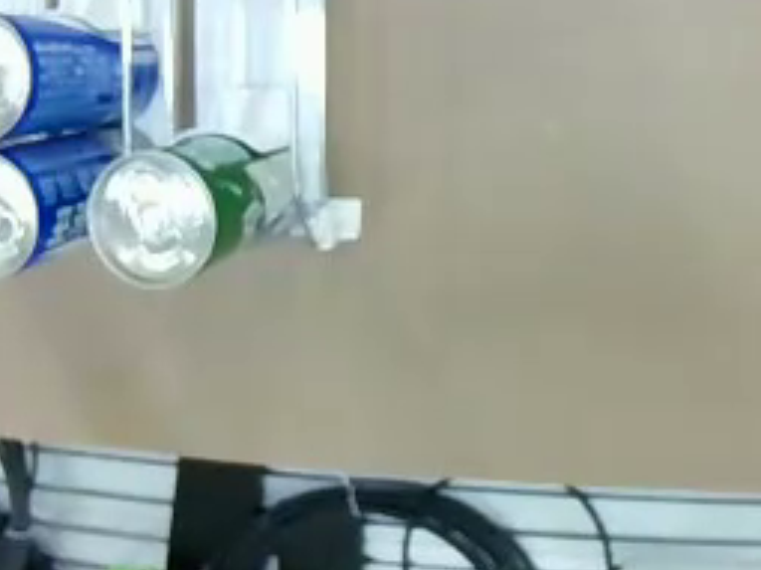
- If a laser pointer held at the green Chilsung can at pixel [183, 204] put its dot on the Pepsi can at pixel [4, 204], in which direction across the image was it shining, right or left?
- left
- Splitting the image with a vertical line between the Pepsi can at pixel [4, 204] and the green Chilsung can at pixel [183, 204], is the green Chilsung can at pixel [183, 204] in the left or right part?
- right
